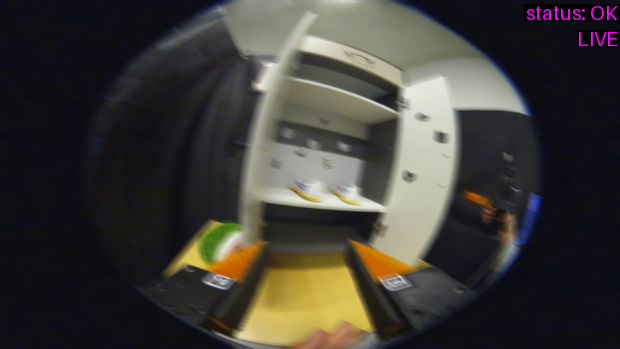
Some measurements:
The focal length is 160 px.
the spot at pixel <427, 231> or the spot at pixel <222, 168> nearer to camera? the spot at pixel <427, 231>
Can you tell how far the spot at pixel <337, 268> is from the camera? roughly 20.2 inches
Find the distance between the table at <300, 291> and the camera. roughly 14.3 inches
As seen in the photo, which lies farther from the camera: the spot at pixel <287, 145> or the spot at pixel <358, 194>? the spot at pixel <287, 145>
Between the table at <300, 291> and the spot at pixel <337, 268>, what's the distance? roughly 8.1 inches
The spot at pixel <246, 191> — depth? roughly 7.0 inches
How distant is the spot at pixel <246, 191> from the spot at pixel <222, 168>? roughly 33.6 inches
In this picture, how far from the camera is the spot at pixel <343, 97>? roughly 20.2 inches
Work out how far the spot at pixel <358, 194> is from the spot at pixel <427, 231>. roughly 11.4 inches
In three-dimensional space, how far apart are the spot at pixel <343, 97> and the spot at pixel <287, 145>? roughly 13.5 inches
